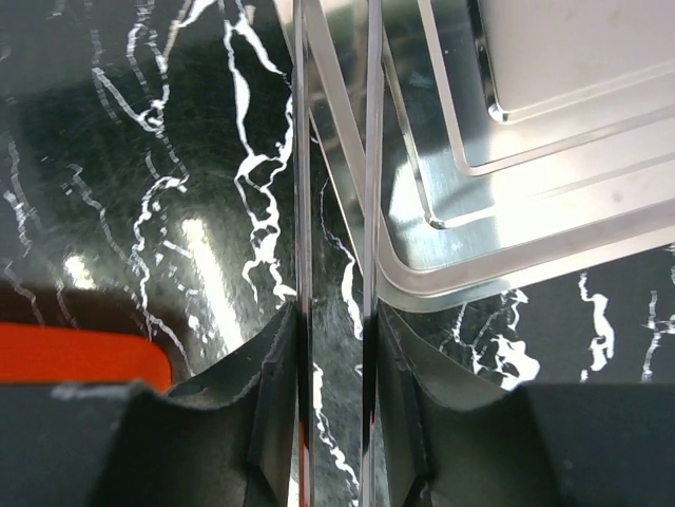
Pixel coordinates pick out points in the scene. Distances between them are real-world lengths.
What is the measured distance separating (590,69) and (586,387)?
0.217 m

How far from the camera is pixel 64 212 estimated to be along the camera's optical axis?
218 mm

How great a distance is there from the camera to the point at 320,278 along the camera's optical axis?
232 mm

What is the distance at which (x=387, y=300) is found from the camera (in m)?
0.228

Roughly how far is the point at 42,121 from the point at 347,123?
0.498 feet

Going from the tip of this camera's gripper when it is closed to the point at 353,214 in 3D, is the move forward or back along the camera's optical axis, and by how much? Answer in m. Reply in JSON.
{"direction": "forward", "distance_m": 0.066}

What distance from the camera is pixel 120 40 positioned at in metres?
0.192

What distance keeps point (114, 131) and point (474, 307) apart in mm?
215

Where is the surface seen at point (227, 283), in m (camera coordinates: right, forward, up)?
(-0.064, 0.233, -0.014)

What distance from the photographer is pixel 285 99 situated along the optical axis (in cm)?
20.2

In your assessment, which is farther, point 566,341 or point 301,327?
point 566,341

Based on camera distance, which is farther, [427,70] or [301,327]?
[427,70]

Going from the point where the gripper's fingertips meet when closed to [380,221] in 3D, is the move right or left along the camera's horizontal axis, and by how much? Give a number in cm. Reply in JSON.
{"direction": "right", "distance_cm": 2.2}

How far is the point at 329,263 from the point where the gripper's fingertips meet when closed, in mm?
82

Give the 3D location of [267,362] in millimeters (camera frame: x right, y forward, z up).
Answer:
(-16, 91, -23)

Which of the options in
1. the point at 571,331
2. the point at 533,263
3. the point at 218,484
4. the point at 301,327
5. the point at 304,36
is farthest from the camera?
the point at 571,331

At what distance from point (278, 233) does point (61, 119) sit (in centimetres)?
12.1

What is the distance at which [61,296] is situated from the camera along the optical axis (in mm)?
234

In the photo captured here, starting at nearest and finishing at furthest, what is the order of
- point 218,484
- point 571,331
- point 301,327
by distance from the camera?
point 218,484, point 301,327, point 571,331

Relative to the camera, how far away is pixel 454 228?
0.222 meters

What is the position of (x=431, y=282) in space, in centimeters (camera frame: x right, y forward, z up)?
(5.0, 22.7, -1.3)

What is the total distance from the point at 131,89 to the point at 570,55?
0.212m

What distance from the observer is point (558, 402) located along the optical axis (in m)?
0.033

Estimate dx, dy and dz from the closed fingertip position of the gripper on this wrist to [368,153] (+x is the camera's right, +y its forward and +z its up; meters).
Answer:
(0.015, 0.056, 0.071)

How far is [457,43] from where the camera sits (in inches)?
7.60

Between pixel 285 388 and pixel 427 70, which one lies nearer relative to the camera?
pixel 285 388

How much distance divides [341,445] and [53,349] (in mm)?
180
